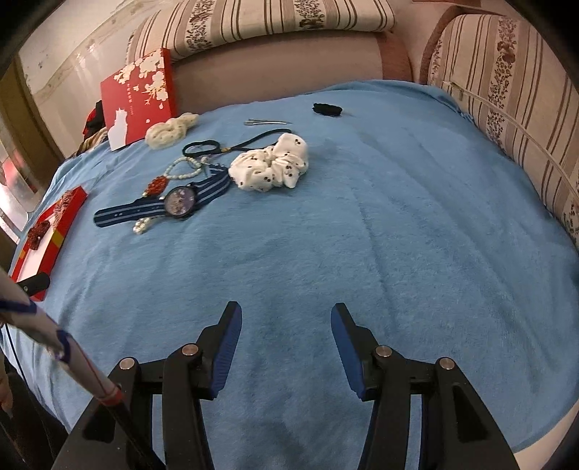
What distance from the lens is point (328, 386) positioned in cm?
11.9

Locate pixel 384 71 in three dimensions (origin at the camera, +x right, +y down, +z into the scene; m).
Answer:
(0.255, -0.460, 0.393)

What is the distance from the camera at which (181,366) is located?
0.214 ft

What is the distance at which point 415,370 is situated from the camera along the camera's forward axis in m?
0.07

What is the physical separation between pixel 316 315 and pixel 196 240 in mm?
137

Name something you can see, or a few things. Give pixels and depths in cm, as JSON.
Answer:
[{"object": "blue striped watch", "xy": [178, 201], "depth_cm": 23.5}, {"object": "white dotted scrunchie", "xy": [271, 166], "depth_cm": 22.0}, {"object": "small black clip", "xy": [328, 109], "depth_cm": 30.6}, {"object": "metal hair clip", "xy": [267, 122], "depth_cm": 33.7}]

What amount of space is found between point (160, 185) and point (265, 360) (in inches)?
10.69

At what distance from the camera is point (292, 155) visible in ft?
0.72

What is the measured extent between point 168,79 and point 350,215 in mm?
545

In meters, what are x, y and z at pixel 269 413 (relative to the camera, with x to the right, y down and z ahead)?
(-0.010, 0.104, 0.113)

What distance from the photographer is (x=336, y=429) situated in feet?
0.33

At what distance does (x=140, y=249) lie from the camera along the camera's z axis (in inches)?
8.52

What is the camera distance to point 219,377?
7.1 cm

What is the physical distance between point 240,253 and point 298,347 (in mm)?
95

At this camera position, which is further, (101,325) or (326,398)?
(101,325)

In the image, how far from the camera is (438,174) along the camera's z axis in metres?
0.21

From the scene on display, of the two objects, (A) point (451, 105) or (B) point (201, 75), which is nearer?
(A) point (451, 105)

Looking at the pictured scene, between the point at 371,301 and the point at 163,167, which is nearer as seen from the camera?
the point at 371,301
